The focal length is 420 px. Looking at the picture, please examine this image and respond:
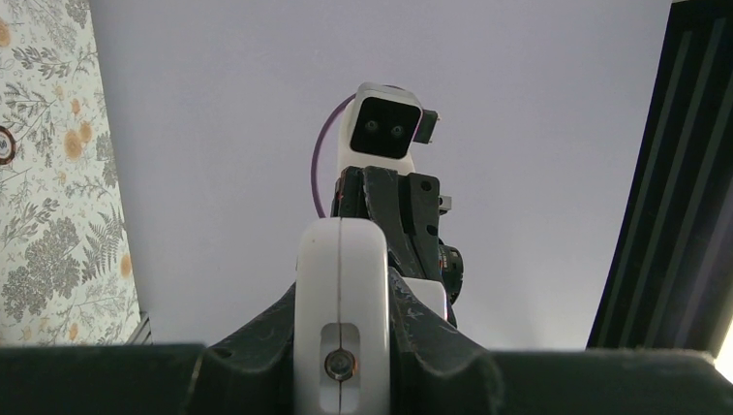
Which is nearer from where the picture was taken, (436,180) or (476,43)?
(436,180)

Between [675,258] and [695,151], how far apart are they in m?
0.55

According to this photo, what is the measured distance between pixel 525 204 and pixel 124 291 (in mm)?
740

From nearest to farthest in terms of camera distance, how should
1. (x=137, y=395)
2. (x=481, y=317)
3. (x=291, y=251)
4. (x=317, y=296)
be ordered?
(x=137, y=395) → (x=317, y=296) → (x=291, y=251) → (x=481, y=317)

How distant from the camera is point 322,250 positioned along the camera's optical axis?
2.99 inches

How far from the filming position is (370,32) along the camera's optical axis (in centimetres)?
68.9

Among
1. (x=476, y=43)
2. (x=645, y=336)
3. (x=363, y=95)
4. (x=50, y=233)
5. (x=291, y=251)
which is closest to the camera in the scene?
(x=363, y=95)

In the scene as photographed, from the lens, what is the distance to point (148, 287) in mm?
777

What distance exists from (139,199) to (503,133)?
0.66 m

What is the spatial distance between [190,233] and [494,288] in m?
0.61

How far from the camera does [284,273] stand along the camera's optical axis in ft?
2.64

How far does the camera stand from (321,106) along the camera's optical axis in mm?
716

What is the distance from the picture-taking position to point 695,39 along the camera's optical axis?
6.961 feet

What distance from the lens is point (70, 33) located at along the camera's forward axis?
55.3cm

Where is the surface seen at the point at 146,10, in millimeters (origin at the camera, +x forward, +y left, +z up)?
(638, 338, 303)

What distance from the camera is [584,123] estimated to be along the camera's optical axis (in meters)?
0.76

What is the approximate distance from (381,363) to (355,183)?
0.20 meters

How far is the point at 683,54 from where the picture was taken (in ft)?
7.08

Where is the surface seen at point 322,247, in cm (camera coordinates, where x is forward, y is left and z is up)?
(7.6, 0.8, -0.7)

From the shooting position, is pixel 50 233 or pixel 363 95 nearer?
pixel 363 95

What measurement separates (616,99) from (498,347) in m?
0.55

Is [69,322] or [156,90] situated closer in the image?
[69,322]

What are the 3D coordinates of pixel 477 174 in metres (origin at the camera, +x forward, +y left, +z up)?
(0.774, -0.205, 0.061)
